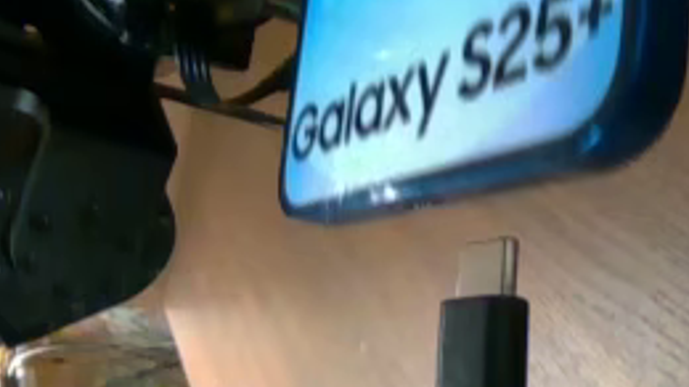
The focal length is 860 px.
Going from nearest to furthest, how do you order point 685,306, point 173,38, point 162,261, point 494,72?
point 494,72 < point 173,38 < point 685,306 < point 162,261

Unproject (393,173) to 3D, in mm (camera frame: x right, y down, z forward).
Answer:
(6, -2, 108)

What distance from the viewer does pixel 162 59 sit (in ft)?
0.832

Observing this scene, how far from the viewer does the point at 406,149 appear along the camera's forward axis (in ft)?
0.350

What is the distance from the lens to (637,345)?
281 mm

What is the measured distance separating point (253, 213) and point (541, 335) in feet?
1.263

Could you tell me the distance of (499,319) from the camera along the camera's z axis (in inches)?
3.90

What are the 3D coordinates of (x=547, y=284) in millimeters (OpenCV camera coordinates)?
(81, 36, 333)

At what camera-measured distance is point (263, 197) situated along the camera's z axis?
668 mm

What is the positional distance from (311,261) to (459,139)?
0.472 m

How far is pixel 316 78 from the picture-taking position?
0.134 m

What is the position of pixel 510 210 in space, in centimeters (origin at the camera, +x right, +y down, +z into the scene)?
(7.1, 0.7, 36.2)

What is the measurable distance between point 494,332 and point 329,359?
1.431 ft

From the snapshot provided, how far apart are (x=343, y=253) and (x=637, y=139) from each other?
0.445m

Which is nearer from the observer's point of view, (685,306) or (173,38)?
(173,38)

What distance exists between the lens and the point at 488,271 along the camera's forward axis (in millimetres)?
104

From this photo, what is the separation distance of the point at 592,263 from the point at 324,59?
0.204 meters

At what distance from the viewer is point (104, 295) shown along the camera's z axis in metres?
0.284

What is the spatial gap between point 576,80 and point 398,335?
1.226 feet

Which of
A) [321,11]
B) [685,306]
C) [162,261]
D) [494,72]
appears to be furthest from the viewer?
[162,261]

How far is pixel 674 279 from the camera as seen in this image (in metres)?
0.269

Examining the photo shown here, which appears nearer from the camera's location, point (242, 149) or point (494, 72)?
point (494, 72)

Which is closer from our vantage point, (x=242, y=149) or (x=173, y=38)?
(x=173, y=38)
